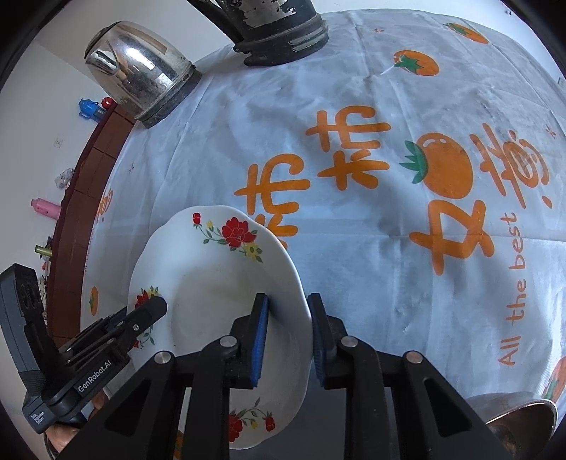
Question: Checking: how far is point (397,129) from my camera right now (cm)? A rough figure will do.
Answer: 13 centimeters

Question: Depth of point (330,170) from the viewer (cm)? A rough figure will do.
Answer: 15 centimeters

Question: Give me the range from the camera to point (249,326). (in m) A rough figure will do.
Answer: 0.09 meters

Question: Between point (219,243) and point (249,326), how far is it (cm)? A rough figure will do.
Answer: 7 centimeters

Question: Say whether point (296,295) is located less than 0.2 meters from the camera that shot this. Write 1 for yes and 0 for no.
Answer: 1

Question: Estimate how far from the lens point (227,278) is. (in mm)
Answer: 152 millimeters

